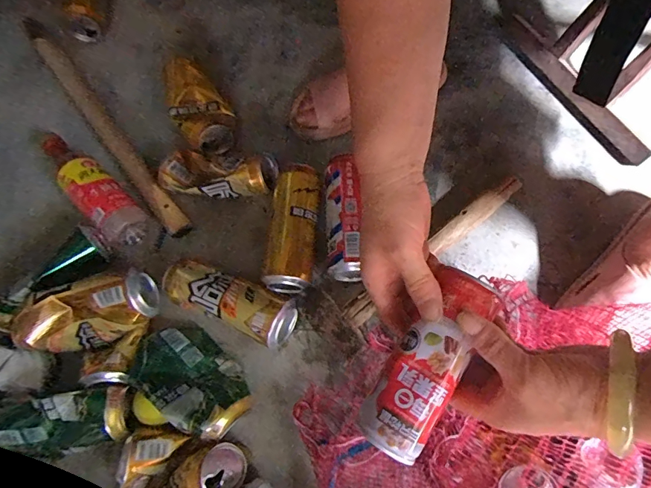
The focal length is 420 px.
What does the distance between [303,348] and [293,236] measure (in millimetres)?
146

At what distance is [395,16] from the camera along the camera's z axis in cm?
28.3

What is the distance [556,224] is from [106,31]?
87.0cm

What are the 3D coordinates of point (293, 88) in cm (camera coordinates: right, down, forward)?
(-5.2, -25.9, 70.5)

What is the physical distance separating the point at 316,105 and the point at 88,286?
389 mm

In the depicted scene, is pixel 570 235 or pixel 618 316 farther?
pixel 570 235

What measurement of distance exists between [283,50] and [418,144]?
0.521 meters

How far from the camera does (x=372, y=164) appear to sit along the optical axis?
0.299 meters

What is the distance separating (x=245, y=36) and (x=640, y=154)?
0.665 meters

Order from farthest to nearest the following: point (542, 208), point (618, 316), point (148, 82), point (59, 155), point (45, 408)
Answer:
point (59, 155) > point (148, 82) > point (542, 208) > point (45, 408) > point (618, 316)

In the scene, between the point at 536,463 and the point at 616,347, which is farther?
the point at 536,463

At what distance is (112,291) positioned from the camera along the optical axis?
1.671ft

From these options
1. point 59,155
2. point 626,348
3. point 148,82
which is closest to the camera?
point 626,348

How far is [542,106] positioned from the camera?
618 millimetres

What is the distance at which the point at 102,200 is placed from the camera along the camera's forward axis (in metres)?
0.597

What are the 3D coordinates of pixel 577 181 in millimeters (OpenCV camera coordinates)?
(359, -88, 562)

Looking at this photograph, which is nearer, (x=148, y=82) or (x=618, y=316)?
(x=618, y=316)

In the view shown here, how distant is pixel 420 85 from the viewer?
299 millimetres

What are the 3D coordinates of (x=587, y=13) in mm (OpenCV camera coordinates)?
(372, -329, 560)

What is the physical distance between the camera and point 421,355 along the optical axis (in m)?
0.288

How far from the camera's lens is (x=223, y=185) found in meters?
0.594

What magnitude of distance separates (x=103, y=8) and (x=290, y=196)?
60.8 centimetres

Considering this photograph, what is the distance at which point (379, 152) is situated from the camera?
29.5 centimetres
